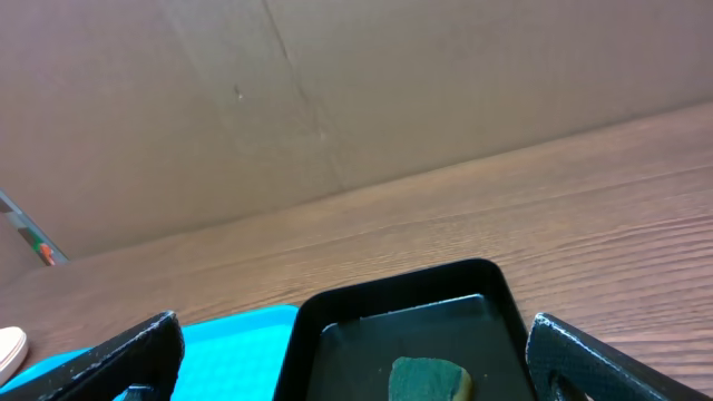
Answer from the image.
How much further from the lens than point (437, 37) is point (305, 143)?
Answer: 10.7 centimeters
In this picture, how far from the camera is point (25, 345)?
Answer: 52.2 centimeters
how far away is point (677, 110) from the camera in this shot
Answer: 51.5 centimeters
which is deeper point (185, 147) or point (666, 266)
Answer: point (185, 147)
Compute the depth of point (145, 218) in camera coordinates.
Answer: 77.5 centimeters
